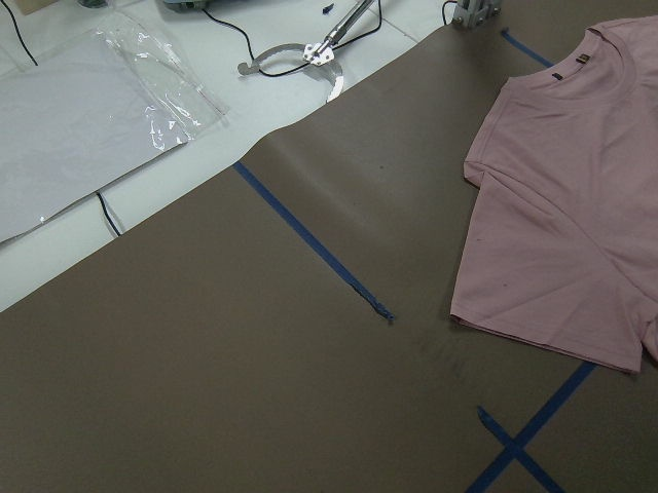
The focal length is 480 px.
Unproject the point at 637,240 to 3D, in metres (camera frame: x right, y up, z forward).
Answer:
(0.315, 0.009, 0.487)

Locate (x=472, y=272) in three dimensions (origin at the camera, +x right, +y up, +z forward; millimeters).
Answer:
(142, -23, 475)

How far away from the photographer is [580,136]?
1.828ft

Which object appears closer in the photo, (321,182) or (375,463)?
(375,463)

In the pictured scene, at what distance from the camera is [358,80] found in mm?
757

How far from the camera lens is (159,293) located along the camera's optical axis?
1.542ft

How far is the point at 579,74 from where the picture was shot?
0.604 metres

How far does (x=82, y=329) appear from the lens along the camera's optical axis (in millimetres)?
454

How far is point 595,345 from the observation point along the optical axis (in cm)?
43.7

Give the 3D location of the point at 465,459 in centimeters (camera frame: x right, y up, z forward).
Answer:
(11.2, -17.4, 39.5)

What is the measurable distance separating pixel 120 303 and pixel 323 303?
197mm

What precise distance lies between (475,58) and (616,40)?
7.59 inches

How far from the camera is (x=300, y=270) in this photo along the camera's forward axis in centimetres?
48.0

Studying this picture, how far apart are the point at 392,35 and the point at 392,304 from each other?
54.1 centimetres

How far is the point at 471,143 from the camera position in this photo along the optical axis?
1.820ft

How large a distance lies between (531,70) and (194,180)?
18.41 inches

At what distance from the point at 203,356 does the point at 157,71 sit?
1.746 ft

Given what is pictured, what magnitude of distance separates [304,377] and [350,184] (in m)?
0.217

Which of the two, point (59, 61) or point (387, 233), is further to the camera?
point (59, 61)

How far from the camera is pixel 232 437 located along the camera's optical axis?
40.6cm

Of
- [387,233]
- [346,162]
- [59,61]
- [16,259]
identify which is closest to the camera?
[387,233]

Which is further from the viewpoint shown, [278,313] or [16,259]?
[16,259]

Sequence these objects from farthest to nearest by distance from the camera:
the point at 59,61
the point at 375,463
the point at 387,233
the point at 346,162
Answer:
the point at 59,61 > the point at 346,162 > the point at 387,233 > the point at 375,463
